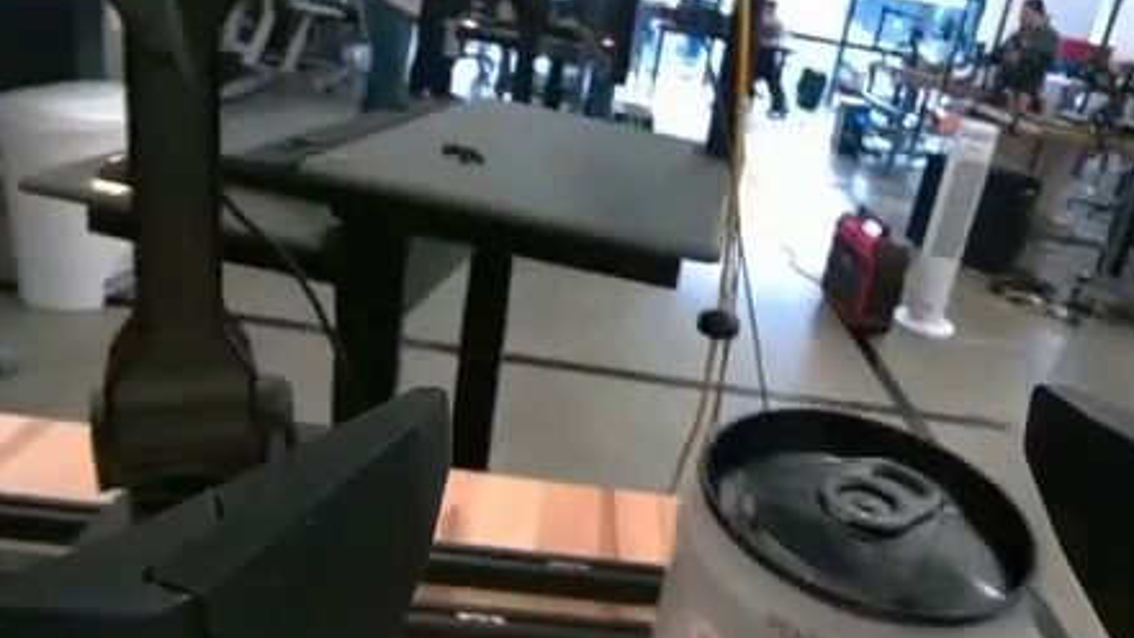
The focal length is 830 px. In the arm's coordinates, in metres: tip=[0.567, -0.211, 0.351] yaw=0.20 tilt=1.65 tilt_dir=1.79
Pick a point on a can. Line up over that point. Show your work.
Can: at (844, 618)
Where the gripper would land: (711, 558)
Gap right in the picture ≈ 0.017 m
Gap up in the picture ≈ -0.010 m
Picture right, in the arm's axes = (cos(yaw), sin(yaw)) = (cos(0.20), sin(0.20)) = (0.980, 0.199)
Picture up, in the arm's axes = (-sin(yaw), cos(yaw)) = (-0.199, 0.980)
Move = gap right × picture right + gap up × picture up = 0.017 × (0.980, 0.199) + (-0.010) × (-0.199, 0.980) = (0.019, -0.006) m
Target = tip + move = (0.567, -0.211) + (0.019, -0.006) = (0.586, -0.217) m
Length of the move = √(0.019² + (-0.006)²) = 0.01992 m
Lined up already (within 0.02 m)? 0.01992 < 0.02, so yes
